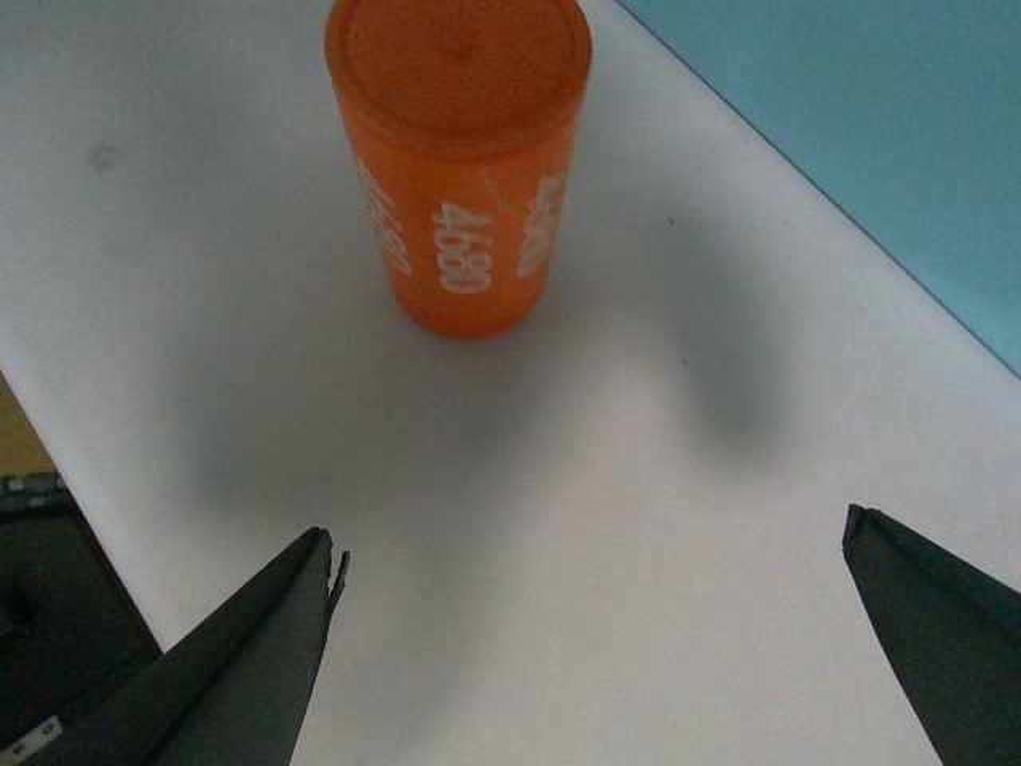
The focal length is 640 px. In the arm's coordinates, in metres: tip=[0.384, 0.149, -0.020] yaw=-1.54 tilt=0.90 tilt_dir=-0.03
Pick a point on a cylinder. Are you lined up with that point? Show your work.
Cylinder: pixel (460, 160)
Spot straight below the gripper: (520, 572)
Gap right in the image ≈ -0.018 m
Gap up in the image ≈ 0.059 m
Image right, in the arm's axes = (cos(yaw), sin(yaw)) = (cos(-1.54), sin(-1.54)) = (0.031, -1.000)
Image up, in the arm's axes = (-sin(yaw), cos(yaw)) = (1.000, 0.031)
Move = gap right · image right + gap up · image up = -0.018 · (0.031, -1.000) + 0.059 · (1.000, 0.031) = (0.058, 0.020) m
Target = tip + move = (0.384, 0.149) + (0.058, 0.020) = (0.442, 0.169) m
Distance to move = √(0.058² + 0.020²) = 0.061 m
Lined up (within 0.02 m)? 0.061 ≥ 0.02, so no
